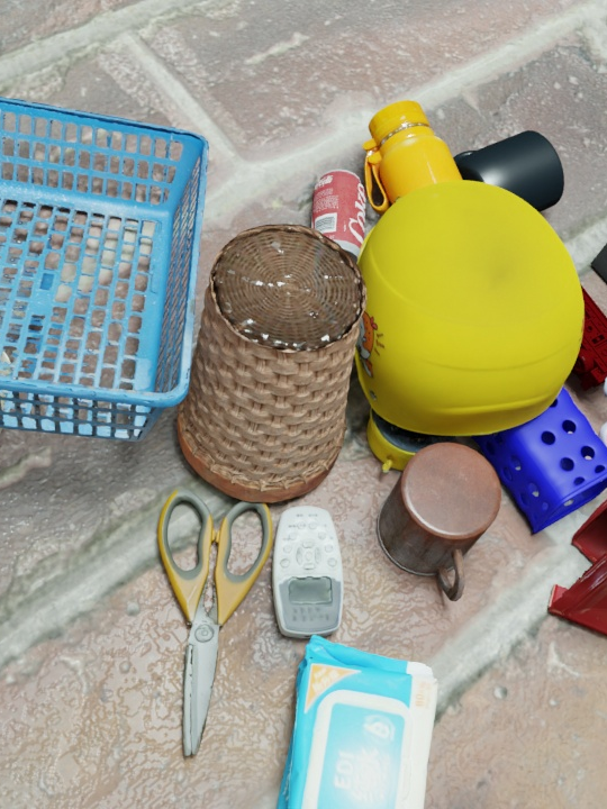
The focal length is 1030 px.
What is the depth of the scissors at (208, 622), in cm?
85.9
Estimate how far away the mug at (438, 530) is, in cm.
89.4
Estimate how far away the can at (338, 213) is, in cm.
103.8
